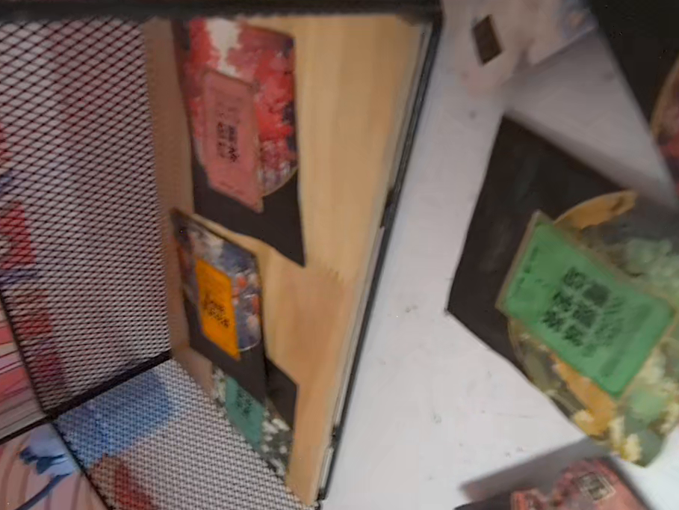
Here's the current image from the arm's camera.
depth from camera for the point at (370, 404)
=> 26.5 cm.
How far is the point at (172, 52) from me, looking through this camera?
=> 25.7 cm.
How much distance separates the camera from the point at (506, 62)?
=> 13.8 cm.
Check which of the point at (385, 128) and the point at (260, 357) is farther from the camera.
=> The point at (260, 357).
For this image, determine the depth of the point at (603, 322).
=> 14.4 cm.
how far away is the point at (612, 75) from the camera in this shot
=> 12.6 cm.
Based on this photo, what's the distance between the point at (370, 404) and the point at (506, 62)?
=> 18.0 cm.
